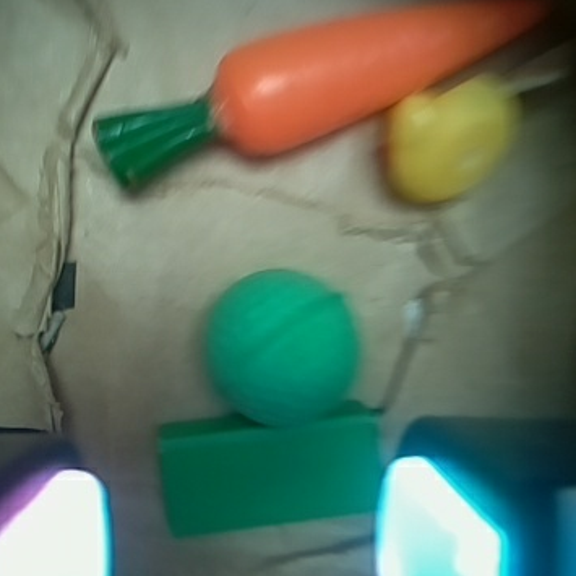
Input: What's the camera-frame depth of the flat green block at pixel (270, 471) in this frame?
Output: 14.4 centimetres.
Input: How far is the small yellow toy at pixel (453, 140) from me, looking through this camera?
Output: 13.1 centimetres.
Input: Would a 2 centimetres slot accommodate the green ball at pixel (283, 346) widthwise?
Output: No.
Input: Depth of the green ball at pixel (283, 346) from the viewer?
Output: 12.5 centimetres.
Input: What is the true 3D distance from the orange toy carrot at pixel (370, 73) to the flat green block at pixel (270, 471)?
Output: 10.7 centimetres.
